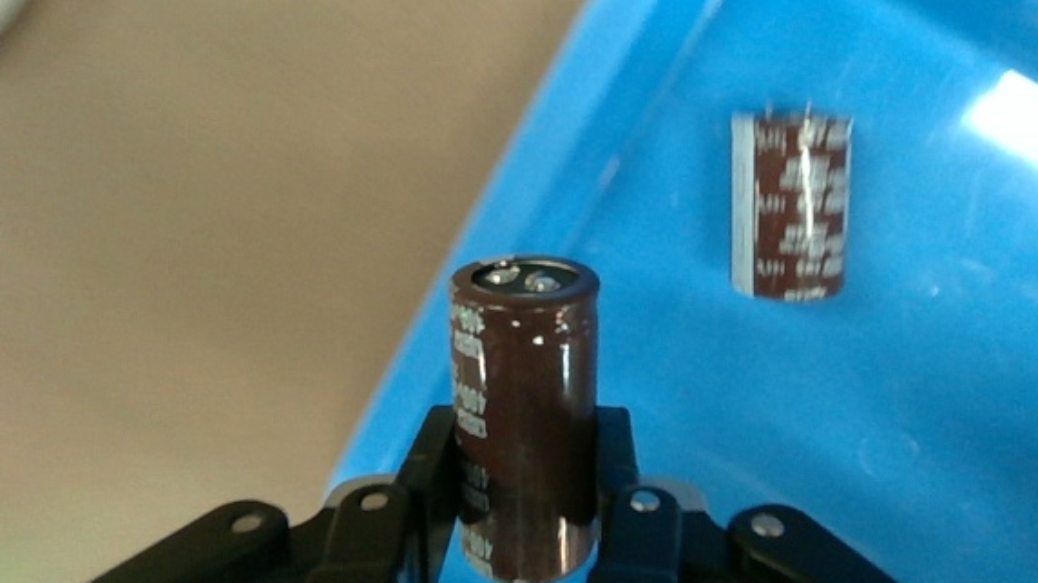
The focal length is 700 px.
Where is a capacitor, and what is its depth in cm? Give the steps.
Pixel: (524, 422)
Edge pixels: (455, 420), (596, 420)
Size in the image = 596 - 455 = 141 px
Physical size ≈ 2.8 cm
Distance = focal length × physical size / size in the image = 700 × 2.8 / 141 = 13.9 cm
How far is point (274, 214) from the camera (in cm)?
24.4
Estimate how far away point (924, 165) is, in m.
0.19
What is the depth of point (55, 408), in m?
0.29
